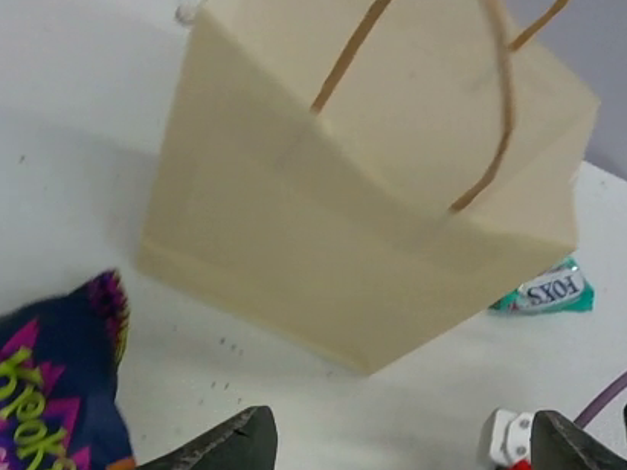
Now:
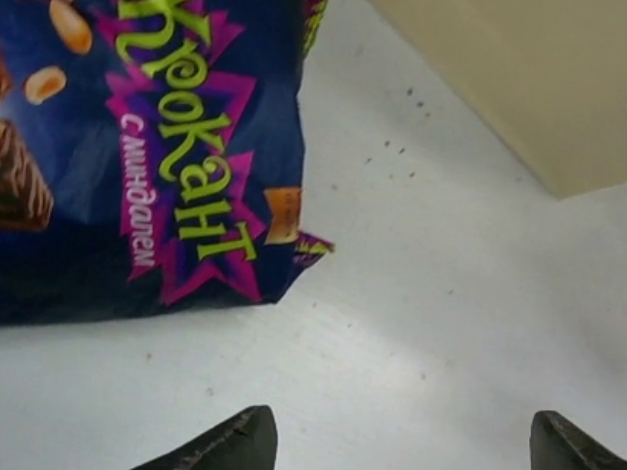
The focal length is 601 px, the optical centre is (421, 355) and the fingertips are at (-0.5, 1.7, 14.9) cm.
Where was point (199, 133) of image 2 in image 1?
[46, 447]
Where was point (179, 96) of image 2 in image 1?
[27, 425]
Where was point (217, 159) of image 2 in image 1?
[63, 460]
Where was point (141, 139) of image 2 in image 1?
[5, 463]
